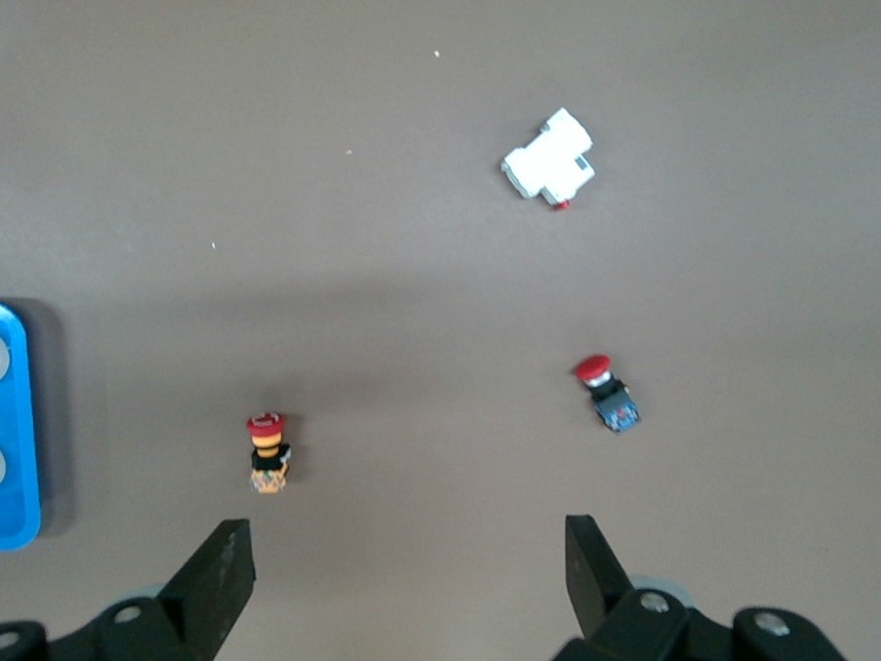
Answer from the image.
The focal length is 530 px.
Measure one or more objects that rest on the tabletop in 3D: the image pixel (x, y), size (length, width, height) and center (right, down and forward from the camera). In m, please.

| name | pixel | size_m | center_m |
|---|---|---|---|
| toy figurine | [270, 456] | [0.079, 0.036, 0.034] | [-0.178, 0.127, 0.561] |
| toy figurine | [611, 401] | [0.082, 0.038, 0.031] | [0.174, 0.066, 0.560] |

